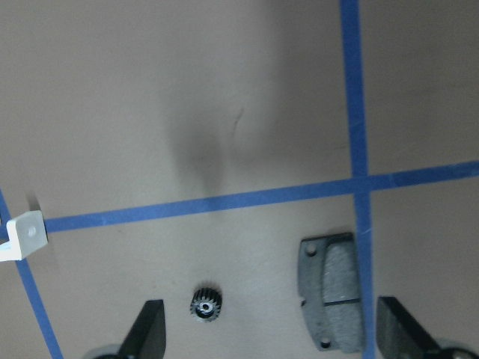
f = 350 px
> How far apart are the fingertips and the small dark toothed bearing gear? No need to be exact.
Estimated at 4 inches.
